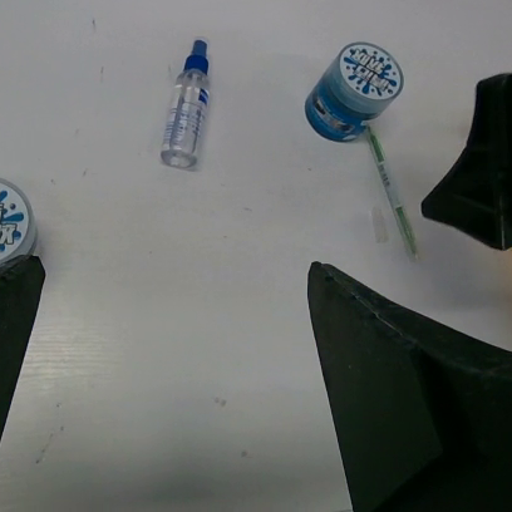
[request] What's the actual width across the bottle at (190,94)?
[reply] 3.2 cm.
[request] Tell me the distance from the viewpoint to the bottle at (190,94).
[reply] 42.8 cm.
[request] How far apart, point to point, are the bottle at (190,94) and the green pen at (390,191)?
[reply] 21.1 cm.
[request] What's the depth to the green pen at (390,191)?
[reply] 46.8 cm.
